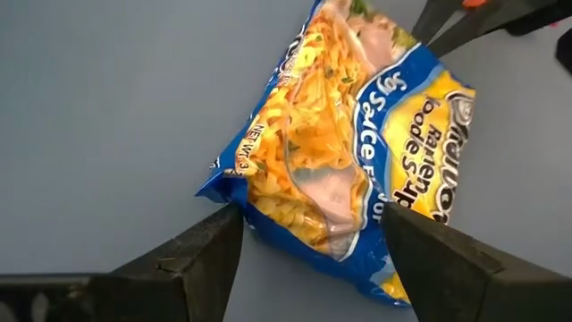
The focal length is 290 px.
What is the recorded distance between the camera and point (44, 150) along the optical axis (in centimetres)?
9.8

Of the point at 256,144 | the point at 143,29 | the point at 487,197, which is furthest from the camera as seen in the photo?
the point at 487,197

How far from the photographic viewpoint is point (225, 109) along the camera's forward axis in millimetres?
126

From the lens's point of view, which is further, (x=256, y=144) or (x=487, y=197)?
(x=487, y=197)

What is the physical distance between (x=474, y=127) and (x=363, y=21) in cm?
11.3

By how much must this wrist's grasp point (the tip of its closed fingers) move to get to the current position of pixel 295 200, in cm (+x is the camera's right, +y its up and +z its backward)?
(-0.8, 0.7, 1.5)

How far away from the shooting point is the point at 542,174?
20.1 centimetres

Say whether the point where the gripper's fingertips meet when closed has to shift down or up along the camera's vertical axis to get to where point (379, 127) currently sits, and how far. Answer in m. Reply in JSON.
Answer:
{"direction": "up", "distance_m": 0.033}

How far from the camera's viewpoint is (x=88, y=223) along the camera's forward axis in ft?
0.319

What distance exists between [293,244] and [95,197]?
71 millimetres

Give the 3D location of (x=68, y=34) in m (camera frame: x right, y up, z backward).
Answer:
(-0.085, 0.050, -0.110)

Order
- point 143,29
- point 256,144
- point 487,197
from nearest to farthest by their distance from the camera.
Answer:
point 256,144 < point 143,29 < point 487,197

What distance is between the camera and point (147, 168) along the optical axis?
0.108 metres

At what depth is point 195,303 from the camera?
0.198 ft

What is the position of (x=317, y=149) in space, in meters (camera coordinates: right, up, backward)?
(0.010, 0.005, -0.100)

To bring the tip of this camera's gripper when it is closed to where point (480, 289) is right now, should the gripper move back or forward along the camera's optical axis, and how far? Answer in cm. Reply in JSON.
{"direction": "back", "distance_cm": 5.2}

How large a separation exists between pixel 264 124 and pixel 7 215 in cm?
8.6

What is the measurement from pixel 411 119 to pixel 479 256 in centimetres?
7.0

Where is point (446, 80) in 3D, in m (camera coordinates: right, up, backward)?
(0.074, 0.039, -0.135)

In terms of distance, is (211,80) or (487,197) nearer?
(211,80)

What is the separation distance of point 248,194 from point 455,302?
0.062 m

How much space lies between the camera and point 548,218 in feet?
0.625

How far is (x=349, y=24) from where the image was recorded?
0.405 ft

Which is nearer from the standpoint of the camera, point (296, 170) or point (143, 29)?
point (296, 170)

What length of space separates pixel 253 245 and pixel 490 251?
0.260 ft

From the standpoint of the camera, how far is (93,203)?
0.325 ft

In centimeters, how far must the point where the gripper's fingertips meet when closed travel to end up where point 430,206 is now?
4.7
